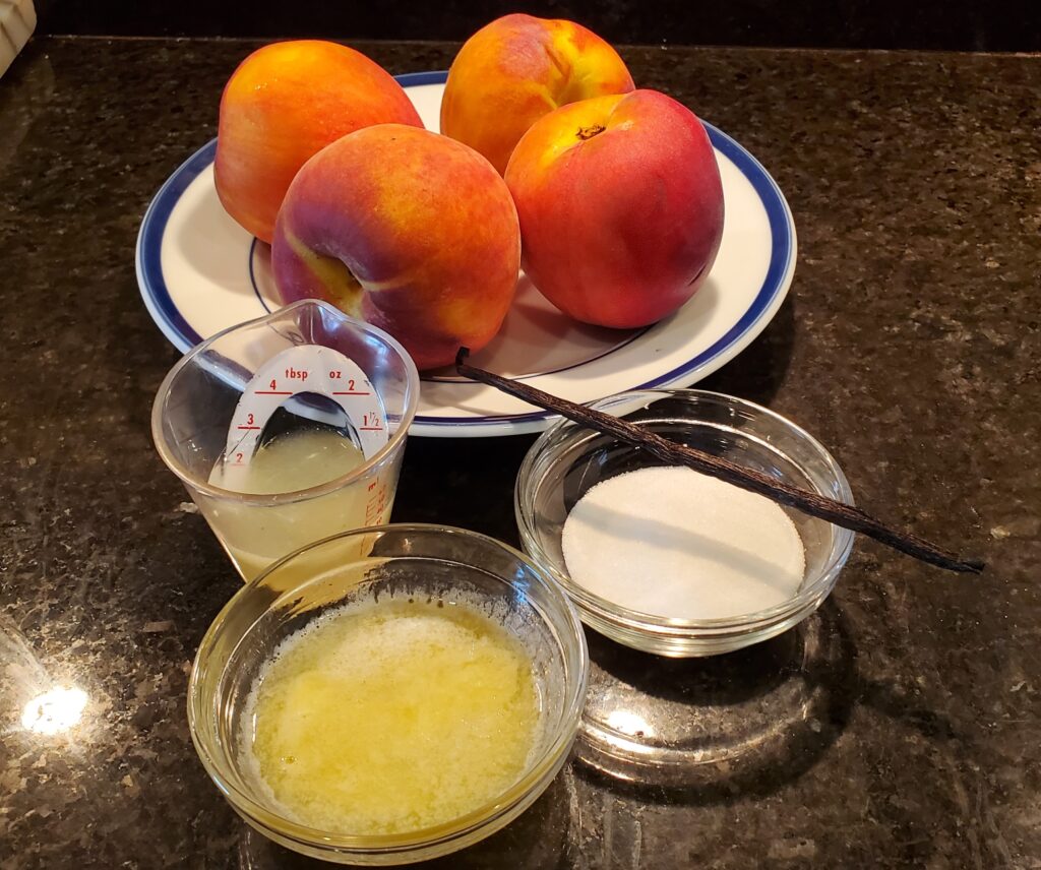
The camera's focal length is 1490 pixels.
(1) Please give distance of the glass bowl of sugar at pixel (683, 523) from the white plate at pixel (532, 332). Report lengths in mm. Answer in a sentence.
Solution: The distance separating the glass bowl of sugar at pixel (683, 523) and the white plate at pixel (532, 332) is roughly 102 mm.
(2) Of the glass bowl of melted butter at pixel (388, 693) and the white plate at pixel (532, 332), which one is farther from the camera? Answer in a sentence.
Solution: Of the white plate at pixel (532, 332) and the glass bowl of melted butter at pixel (388, 693), the one farther from the camera is the white plate.
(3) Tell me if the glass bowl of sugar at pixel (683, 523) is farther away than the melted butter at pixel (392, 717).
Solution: Yes.
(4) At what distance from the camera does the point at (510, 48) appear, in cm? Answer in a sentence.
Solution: The distance between the lens and the point at (510, 48) is 50.0 cm.
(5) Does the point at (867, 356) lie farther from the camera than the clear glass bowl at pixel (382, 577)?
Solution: Yes.
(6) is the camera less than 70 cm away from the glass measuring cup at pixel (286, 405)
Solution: Yes.
